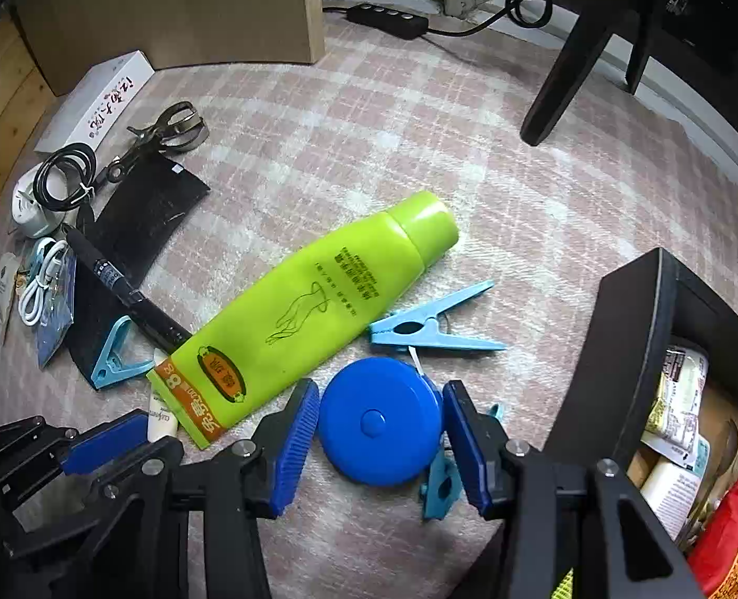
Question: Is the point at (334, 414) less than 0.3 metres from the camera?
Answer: Yes.

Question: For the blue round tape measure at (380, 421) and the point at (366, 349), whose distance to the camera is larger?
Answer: The point at (366, 349).

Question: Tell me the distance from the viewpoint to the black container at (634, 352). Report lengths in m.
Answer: About 0.085 metres.

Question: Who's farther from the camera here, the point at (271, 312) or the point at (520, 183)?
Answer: The point at (520, 183).

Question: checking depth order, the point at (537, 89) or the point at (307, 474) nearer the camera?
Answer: The point at (307, 474).

